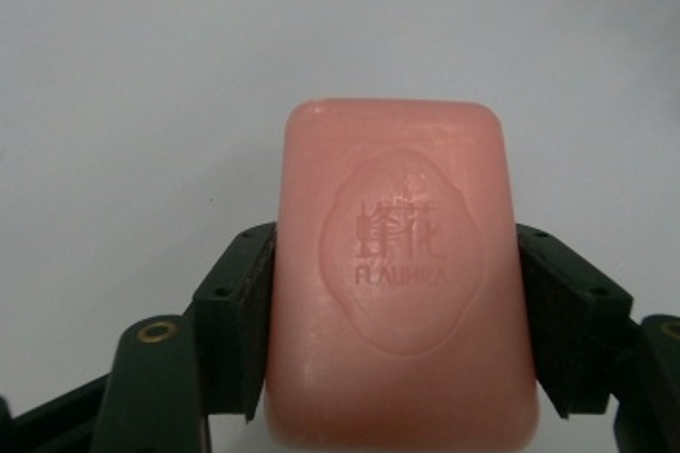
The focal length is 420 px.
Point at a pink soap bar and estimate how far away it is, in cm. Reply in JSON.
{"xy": [400, 369], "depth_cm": 7.6}
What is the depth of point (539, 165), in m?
0.153
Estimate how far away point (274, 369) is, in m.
0.079
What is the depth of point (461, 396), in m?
0.075
